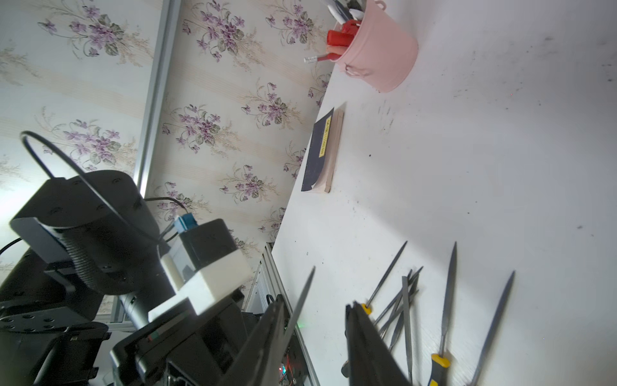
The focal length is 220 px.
Check the distance from my fingertips to the pink pen cup at [378, 59]. Report lengths in metres. Just the number.
Answer: 0.352
